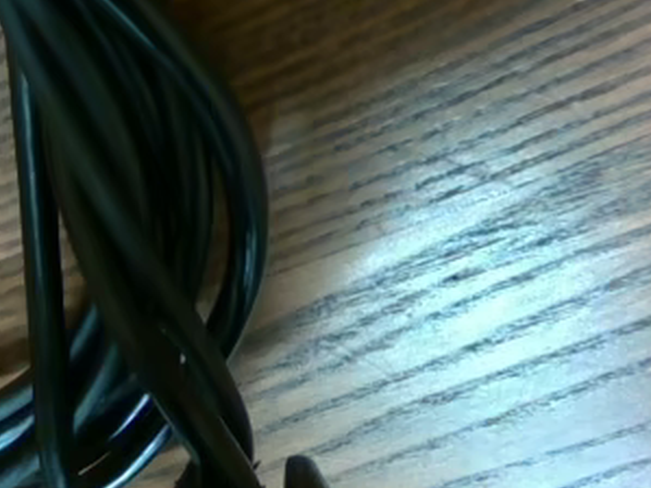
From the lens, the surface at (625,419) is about twelve centimetres away.
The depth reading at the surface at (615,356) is eleven centimetres.
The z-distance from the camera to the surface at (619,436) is twelve centimetres.
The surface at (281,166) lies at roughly ten centimetres from the camera.
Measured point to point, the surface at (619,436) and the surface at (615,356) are two centimetres apart.
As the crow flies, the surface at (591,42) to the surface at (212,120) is five centimetres.
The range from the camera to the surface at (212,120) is nine centimetres.
